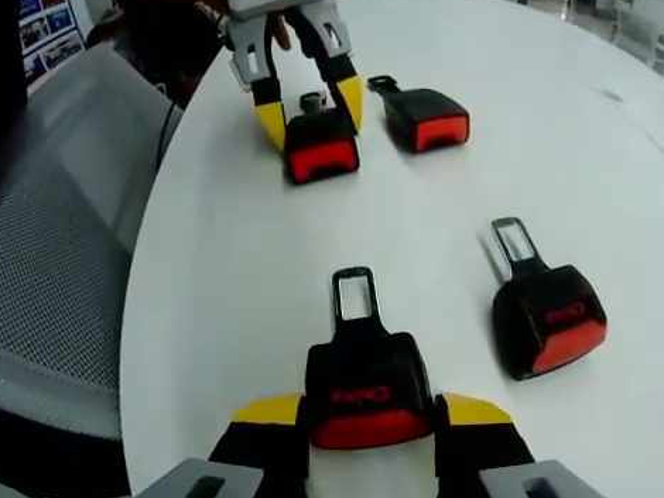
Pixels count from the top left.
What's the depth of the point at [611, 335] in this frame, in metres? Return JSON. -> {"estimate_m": 0.105}
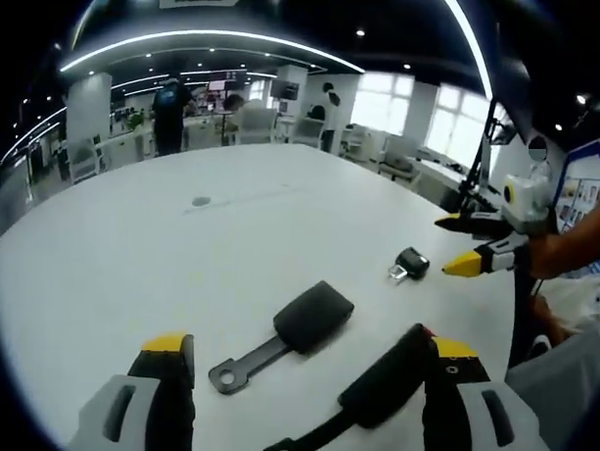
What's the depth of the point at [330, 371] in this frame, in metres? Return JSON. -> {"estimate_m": 0.155}
